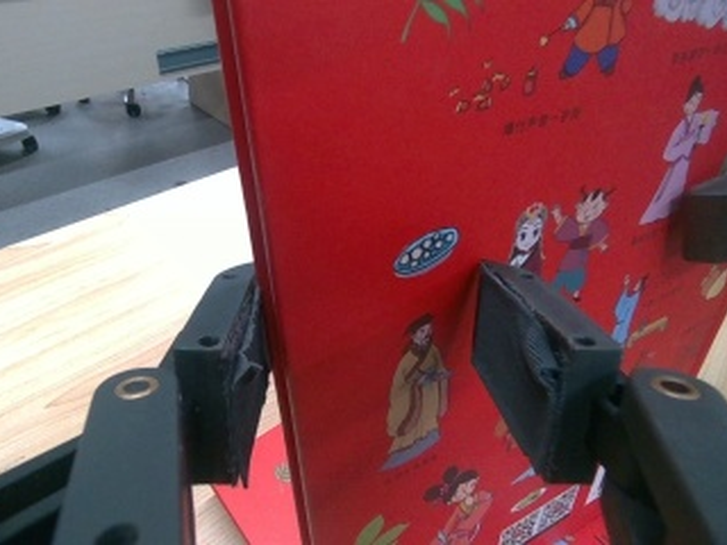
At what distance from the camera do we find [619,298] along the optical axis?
0.489 ft

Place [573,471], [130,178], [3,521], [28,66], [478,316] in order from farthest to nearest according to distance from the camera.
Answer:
[130,178] > [28,66] > [478,316] > [573,471] > [3,521]

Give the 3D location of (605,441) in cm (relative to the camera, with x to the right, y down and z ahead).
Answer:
(3.2, 2.3, 6.9)

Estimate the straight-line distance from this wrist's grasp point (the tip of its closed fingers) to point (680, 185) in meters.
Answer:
0.089

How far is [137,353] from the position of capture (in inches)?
12.47

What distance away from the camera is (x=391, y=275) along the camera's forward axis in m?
0.088

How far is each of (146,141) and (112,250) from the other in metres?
1.598

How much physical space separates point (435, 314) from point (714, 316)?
0.157 m

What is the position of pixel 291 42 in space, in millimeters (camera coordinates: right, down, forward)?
(-9, -29, 62)

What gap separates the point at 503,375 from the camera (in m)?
0.088

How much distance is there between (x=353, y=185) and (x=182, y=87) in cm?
246.2

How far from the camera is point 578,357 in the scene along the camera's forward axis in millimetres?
70

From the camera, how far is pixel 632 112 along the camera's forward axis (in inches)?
4.05

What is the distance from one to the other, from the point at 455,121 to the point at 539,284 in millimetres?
31

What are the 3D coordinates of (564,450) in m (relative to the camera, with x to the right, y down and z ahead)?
(0.029, 0.026, 0.074)

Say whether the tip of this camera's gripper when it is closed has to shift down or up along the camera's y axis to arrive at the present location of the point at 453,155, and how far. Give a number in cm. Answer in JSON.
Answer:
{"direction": "up", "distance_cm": 2.7}

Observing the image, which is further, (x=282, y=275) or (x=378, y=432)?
(x=378, y=432)

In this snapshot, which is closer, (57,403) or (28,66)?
(57,403)

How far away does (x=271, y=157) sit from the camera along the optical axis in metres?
0.067

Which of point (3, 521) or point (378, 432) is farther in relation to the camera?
point (378, 432)

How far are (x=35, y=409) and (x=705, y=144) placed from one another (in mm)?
337

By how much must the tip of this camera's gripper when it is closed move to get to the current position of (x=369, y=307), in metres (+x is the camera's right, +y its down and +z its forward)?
(0.001, -0.001, -0.026)

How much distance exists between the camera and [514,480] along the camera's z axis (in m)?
0.173

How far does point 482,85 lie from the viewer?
8.0 cm

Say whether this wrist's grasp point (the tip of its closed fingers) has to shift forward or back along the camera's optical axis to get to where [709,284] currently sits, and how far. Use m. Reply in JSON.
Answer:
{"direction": "forward", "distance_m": 0.070}

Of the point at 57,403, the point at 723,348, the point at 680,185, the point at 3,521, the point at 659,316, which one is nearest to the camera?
the point at 3,521

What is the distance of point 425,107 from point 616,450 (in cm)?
5.5
